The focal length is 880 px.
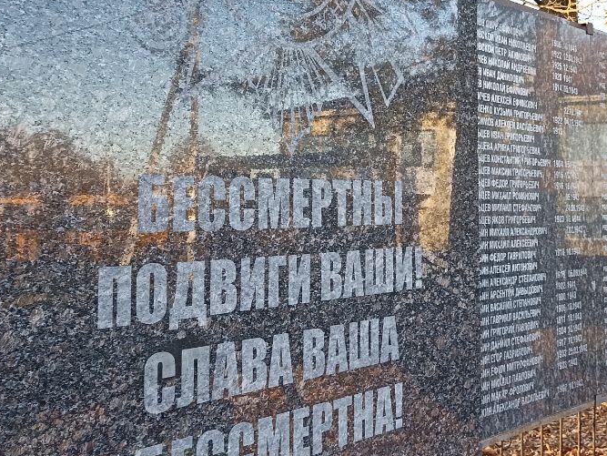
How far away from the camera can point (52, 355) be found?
5.18 ft

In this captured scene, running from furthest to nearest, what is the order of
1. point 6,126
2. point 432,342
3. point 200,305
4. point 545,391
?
point 545,391 > point 432,342 > point 200,305 > point 6,126

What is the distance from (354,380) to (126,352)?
623 mm

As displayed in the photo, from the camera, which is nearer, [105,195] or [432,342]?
[105,195]

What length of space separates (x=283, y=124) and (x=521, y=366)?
1592 mm

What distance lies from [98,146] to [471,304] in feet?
4.05

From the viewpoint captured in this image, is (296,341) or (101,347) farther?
(296,341)

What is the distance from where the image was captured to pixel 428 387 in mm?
2301

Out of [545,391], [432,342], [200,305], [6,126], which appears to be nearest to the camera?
[6,126]

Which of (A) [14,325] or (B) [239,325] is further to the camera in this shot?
(B) [239,325]

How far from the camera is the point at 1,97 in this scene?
1.51 metres

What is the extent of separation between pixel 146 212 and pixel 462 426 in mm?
1185

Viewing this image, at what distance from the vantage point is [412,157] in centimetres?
227

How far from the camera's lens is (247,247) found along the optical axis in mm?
1870

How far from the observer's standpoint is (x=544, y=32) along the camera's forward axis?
3.28 meters

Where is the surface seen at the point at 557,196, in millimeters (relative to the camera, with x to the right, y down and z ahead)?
(984, -120, 3328)

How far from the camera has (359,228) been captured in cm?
213

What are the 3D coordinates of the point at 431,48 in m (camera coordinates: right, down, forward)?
(0.35, -0.49, 2.33)

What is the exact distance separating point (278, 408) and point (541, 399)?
63.0 inches

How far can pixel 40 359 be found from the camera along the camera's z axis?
61.6 inches

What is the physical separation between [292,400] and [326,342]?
0.50 feet

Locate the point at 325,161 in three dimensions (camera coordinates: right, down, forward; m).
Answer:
(0.05, -0.15, 2.04)

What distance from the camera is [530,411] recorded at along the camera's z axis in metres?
3.15
